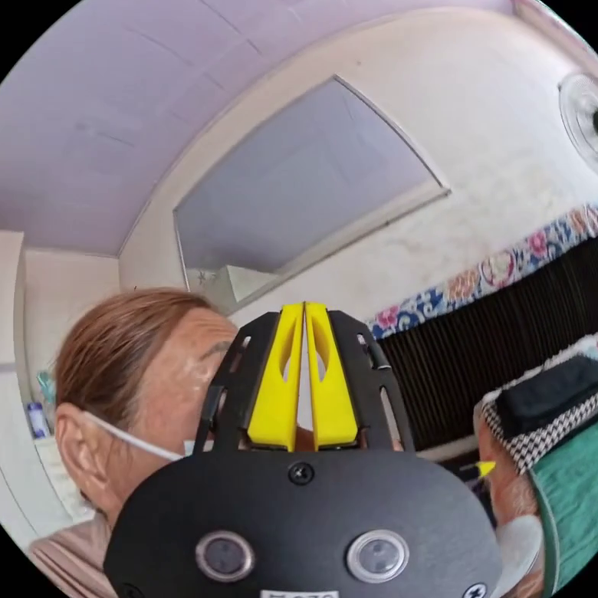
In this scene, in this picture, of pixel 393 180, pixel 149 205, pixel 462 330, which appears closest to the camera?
pixel 462 330

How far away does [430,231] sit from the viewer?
3.104 ft

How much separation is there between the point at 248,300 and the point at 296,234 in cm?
58.4

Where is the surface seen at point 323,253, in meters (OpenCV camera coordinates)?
(0.150, -0.276, 1.275)

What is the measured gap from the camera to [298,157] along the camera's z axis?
4.352 ft

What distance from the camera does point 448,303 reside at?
0.786 m

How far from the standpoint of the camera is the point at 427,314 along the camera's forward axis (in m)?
0.830

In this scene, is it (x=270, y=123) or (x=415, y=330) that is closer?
(x=415, y=330)

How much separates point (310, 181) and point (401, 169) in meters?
0.564

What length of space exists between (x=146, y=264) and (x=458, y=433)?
10.321ft

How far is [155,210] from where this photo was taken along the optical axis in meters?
2.246

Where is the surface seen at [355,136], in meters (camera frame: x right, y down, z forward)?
(0.351, -1.037, 1.131)

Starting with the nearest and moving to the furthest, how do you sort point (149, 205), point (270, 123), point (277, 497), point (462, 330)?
point (277, 497)
point (462, 330)
point (270, 123)
point (149, 205)

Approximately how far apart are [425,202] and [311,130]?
0.950 metres

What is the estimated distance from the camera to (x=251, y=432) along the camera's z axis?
0.058 meters

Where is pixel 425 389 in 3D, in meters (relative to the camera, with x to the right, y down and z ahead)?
(0.551, 0.390, 0.792)

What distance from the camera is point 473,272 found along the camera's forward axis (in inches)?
29.10

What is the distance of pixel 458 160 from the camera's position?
2.846 feet

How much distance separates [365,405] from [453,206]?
1239mm

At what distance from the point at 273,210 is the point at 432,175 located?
3.350ft

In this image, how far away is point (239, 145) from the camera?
1.573m

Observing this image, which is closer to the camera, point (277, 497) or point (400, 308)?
point (277, 497)
